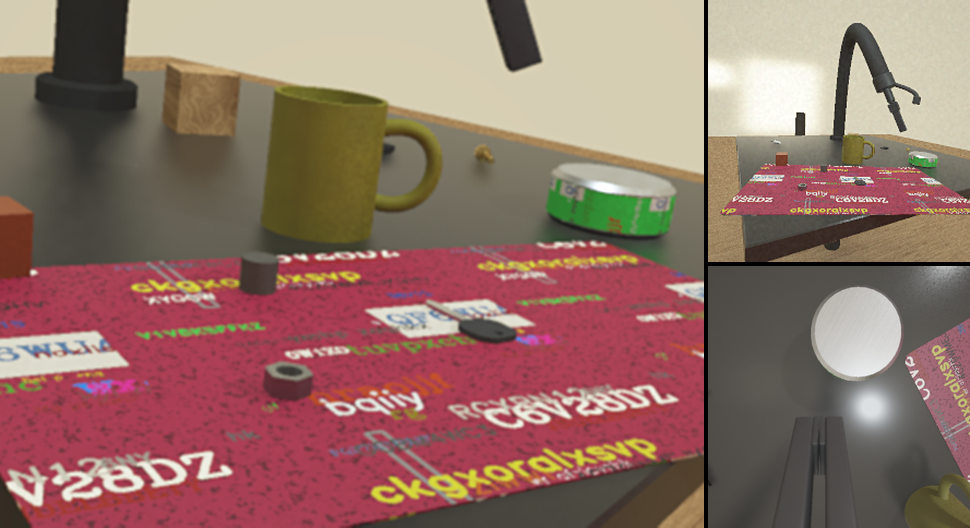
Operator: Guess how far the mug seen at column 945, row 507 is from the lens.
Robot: About 17.6 centimetres.
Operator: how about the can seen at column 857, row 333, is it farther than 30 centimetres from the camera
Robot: Nope.
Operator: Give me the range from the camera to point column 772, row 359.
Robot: About 18.4 centimetres.
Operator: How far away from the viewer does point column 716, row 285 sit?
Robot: About 17.2 centimetres.
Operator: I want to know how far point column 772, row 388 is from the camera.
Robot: About 18.7 centimetres.
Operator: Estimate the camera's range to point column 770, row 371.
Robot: About 18.5 centimetres.
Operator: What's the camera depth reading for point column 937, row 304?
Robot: About 18.6 centimetres.
